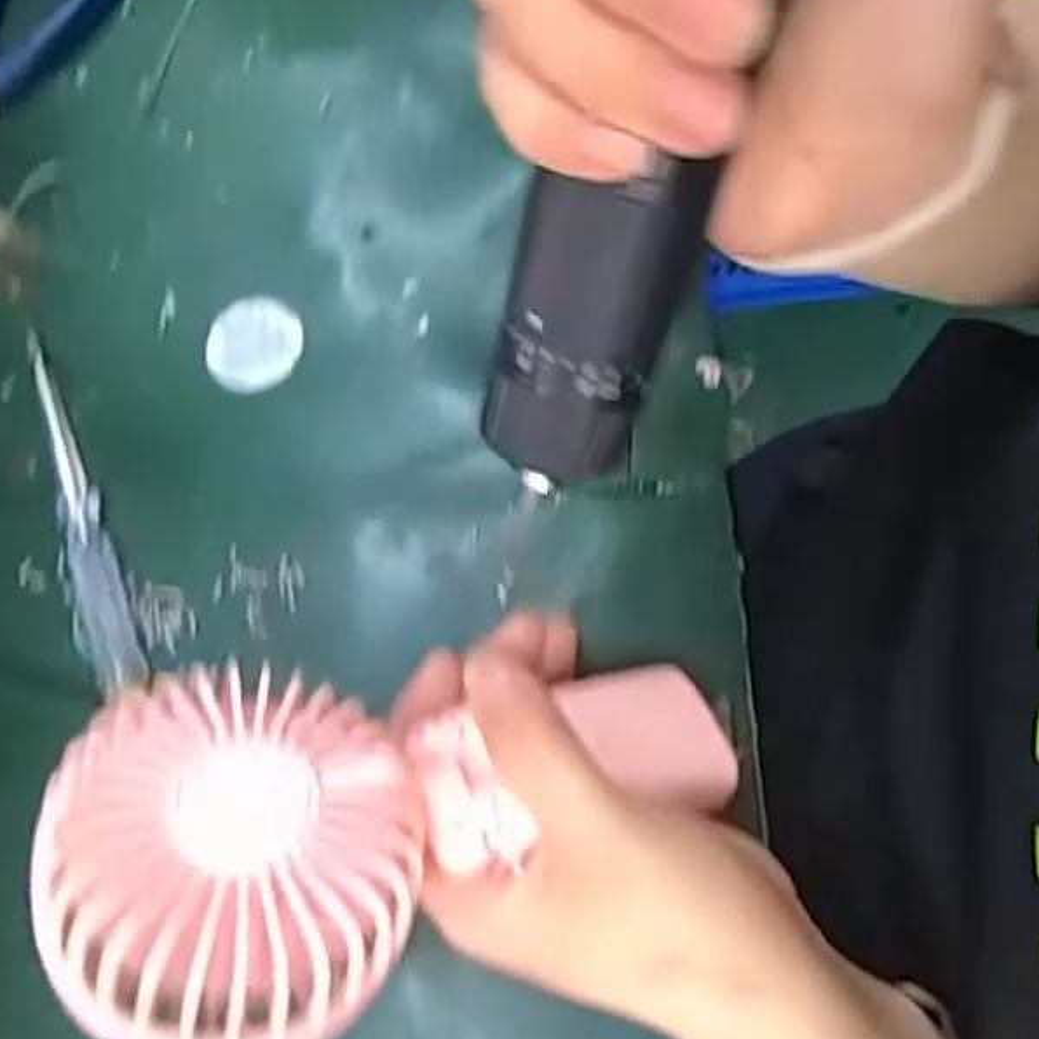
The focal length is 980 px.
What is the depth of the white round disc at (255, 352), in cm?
35.1
